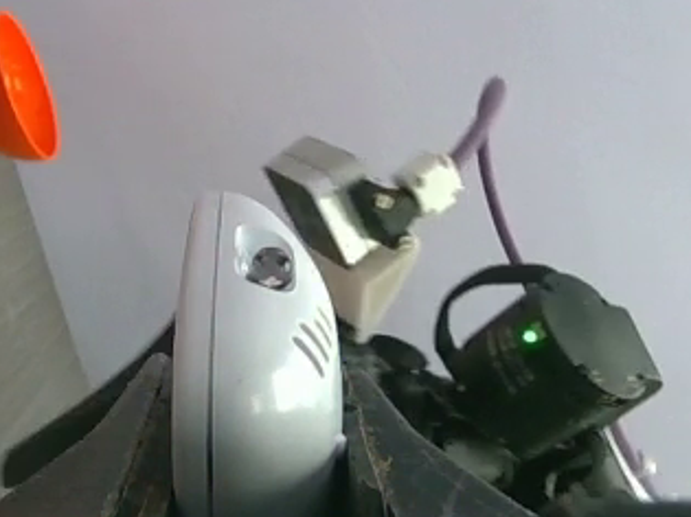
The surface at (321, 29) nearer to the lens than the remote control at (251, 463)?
no
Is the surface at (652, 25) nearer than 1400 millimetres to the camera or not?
yes
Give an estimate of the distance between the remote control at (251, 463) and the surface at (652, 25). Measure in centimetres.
80.5 centimetres
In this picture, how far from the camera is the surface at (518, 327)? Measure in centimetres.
33.0 centimetres
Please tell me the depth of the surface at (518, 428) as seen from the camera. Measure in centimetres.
33.5 centimetres
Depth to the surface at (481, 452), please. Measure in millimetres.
345 millimetres
